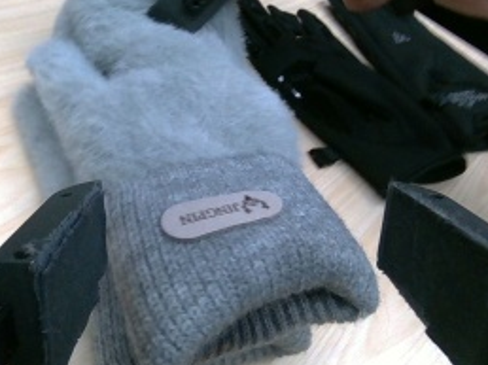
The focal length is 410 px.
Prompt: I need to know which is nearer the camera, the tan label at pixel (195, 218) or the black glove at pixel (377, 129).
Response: Between the tan label at pixel (195, 218) and the black glove at pixel (377, 129), the lens is nearest to the tan label.

